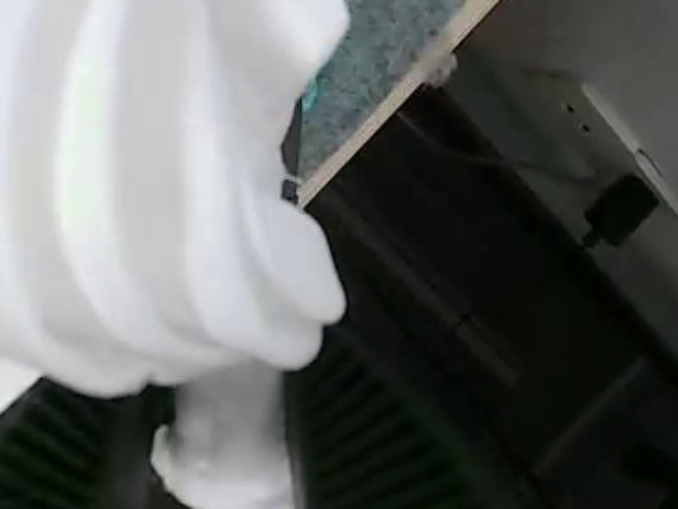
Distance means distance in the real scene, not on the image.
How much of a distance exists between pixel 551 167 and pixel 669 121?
10.62 inches

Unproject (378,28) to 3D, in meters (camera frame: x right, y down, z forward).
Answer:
(0.011, -0.061, 0.230)

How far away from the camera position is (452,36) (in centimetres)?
24.0

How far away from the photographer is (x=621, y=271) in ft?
3.335

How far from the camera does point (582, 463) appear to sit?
1185mm

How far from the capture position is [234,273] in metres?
0.104

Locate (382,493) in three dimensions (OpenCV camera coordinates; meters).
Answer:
(0.005, 0.026, 0.093)

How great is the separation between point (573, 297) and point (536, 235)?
101 mm

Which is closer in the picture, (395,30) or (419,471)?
(419,471)

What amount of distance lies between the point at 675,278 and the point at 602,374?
29.1cm

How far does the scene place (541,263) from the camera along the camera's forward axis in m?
1.070

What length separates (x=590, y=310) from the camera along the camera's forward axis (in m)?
1.112

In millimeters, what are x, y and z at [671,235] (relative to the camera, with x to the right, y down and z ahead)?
(298, -17, 803)

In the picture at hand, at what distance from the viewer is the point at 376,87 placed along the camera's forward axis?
0.234 meters

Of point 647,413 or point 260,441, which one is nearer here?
point 260,441

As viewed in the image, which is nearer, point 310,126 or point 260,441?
point 260,441

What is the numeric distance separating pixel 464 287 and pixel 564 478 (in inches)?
12.86

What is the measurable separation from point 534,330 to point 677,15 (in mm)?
633

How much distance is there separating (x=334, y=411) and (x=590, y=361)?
1087mm

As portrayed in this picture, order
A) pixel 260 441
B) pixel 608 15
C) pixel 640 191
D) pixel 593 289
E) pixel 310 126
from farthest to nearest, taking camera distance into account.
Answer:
1. pixel 593 289
2. pixel 640 191
3. pixel 608 15
4. pixel 310 126
5. pixel 260 441

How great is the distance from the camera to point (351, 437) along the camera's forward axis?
10.2 cm

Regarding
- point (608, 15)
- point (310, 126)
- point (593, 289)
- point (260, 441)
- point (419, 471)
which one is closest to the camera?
point (419, 471)

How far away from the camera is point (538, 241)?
1.060 m
